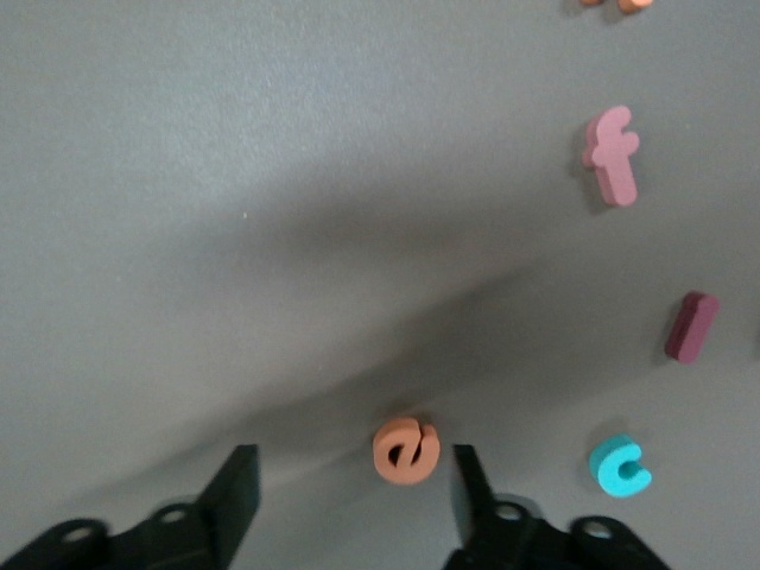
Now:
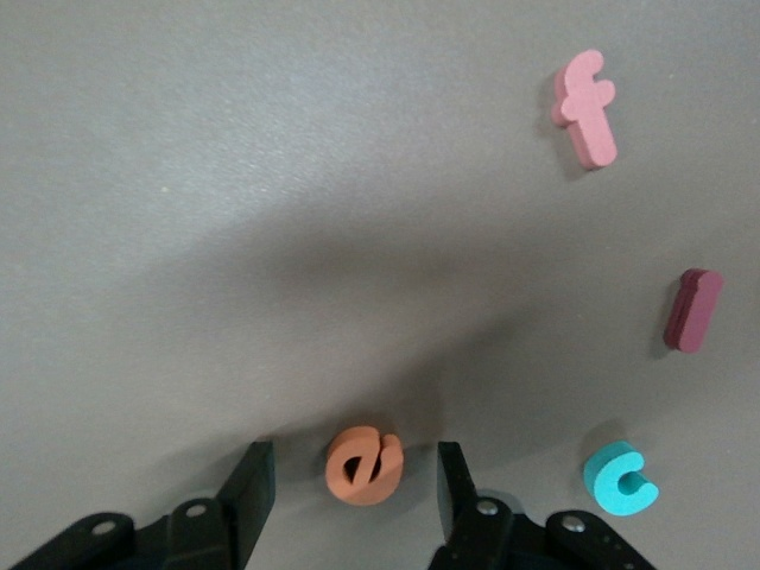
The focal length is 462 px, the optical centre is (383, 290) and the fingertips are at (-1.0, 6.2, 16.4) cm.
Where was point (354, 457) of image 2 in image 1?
[398, 445]
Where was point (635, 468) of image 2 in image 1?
[634, 457]
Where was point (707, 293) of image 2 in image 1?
[705, 314]
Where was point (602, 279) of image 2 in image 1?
[615, 298]
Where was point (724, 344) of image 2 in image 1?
[716, 356]
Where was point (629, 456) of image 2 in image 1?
[629, 447]
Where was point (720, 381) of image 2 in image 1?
[710, 387]
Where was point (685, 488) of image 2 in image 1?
[675, 475]
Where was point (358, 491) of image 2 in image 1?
[400, 472]
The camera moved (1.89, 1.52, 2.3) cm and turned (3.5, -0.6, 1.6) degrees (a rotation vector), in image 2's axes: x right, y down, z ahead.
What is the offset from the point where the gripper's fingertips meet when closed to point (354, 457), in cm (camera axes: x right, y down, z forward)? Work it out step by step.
Match in image 1: (398, 445)
Lens distortion: small
Without the rotation = (398, 445) rotated by (-3.5, 0.6, -1.6) degrees = (408, 477)
Shift in x = 408 − 354 = 54 px
Pixels from centre = 408 − 383 = 25 px
Depth = (focal length × move right − pixels from centre × move ahead) / shift = (462 × 1.89 − 25 × 2.3) / 54 = (873.18 − 57.5) / 54 = 815.68 / 54 = 15.1 cm
Right of the camera = (x − centre x) × depth / focal length = (354 − 383) × 15.1 / 462 = -0.9 cm
Down from the camera = (y − centre y) × depth / focal length = (457 − 290) × 15.1 / 462 = 5.5 cm
From the fingertips = (right, down, depth) − fingertips = (-0.9, 5.5, 15.1) − (-1.0, 6.2, 16.4) = (0.1, -0.7, -1.3) cm
Would the fingertips close on that exact spot? yes
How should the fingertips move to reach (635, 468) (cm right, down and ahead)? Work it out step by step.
Match in image 1: (634, 457)
Lens distortion: small
Without the rotation = (634, 457) rotated by (-3.5, 0.6, -1.6) degrees = (652, 483)
Shift in x = 652 − 635 = 17 px
Pixels from centre = 652 − 383 = 269 px
Depth = (focal length × move right − pixels from centre × move ahead) / shift = (462 × 1.89 − 269 × 2.3) / 17 = (873.18 − 618.7) / 17 = 254.48 / 17 = 15.0 cm
Right of the camera = (x − centre x) × depth / focal length = (635 − 383) × 15.0 / 462 = 8.2 cm
Down from the camera = (y − centre y) × depth / focal length = (468 − 290) × 15.0 / 462 = 5.8 cm
From the fingertips = (right, down, depth) − fingertips = (8.2, 5.8, 15.0) − (-1.0, 6.2, 16.4) = (9.2, -0.4, -1.4) cm
Would the fingertips close on that exact spot? no
